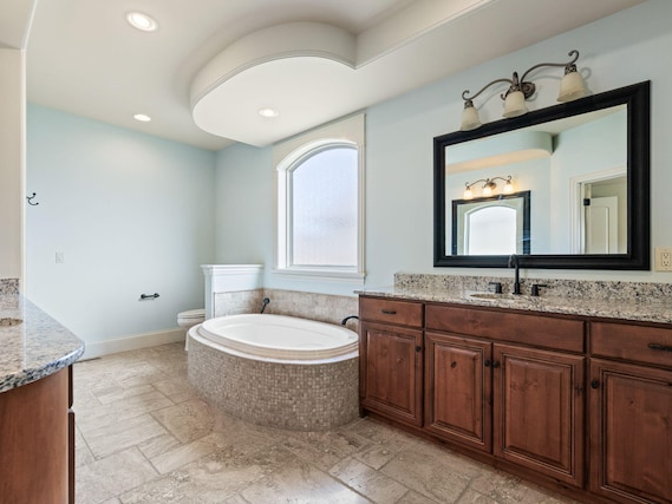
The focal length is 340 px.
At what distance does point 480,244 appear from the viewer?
7.57 feet

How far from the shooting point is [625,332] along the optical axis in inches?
55.4

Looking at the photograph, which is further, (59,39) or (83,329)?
(83,329)

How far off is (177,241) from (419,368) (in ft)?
11.6

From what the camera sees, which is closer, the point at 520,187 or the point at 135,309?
the point at 520,187

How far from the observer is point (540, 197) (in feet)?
6.83

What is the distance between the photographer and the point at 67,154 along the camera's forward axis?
3420 millimetres

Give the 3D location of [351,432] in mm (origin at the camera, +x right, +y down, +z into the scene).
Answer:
(95, 1150, 2137)

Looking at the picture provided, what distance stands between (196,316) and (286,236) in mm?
1332

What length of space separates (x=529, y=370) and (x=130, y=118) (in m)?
4.18

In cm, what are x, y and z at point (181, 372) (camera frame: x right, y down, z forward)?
(-147, 114, 315)

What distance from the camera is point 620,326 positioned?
1419mm

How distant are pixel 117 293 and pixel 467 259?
3.73 metres

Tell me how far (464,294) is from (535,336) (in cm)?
54

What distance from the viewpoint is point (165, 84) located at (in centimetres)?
282

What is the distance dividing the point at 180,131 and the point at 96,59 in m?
1.45

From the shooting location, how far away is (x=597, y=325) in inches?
58.0

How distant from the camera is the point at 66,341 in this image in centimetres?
88

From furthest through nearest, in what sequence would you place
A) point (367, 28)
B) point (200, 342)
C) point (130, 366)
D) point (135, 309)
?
1. point (135, 309)
2. point (130, 366)
3. point (200, 342)
4. point (367, 28)

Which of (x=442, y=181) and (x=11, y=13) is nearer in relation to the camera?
(x=11, y=13)

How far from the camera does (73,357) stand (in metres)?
0.78

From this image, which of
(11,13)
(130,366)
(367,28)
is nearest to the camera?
(11,13)

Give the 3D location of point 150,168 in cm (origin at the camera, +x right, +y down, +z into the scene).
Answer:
(-226, -102, 404)
